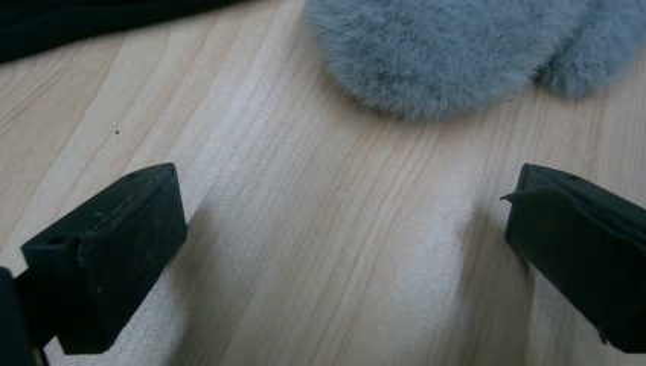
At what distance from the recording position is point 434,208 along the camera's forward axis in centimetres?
9.9

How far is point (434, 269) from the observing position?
3.62 inches

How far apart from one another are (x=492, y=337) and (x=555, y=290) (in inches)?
0.90

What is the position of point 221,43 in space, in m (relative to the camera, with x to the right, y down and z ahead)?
(-0.038, -0.052, 0.123)

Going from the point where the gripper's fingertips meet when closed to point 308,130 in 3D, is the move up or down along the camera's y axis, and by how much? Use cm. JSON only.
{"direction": "up", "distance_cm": 1.9}

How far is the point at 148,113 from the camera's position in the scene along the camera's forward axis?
11.1 centimetres

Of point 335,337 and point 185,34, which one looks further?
point 185,34

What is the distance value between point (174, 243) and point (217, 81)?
0.063 m

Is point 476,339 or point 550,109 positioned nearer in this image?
point 476,339

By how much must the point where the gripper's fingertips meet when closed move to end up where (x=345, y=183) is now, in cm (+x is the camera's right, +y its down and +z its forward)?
(-0.3, -0.2, -1.0)

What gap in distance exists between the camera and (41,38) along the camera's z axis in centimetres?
11.8

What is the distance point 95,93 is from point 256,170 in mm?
65

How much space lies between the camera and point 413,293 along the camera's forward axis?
0.294 ft

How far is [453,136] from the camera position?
109 millimetres

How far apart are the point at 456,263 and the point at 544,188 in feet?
0.103

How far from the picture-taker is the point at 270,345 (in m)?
0.084

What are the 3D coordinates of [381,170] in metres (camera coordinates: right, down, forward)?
(0.018, -0.004, 0.104)

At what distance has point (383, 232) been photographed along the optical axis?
96mm

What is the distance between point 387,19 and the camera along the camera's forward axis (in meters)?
0.092

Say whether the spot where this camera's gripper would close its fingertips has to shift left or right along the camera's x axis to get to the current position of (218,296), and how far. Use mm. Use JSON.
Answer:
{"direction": "left", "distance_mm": 38}

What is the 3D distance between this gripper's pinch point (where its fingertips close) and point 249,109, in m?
0.044

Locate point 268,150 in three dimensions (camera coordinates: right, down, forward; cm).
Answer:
(-1.7, -1.1, 10.6)

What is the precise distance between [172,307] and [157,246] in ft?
0.095

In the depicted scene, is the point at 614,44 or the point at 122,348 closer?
the point at 122,348
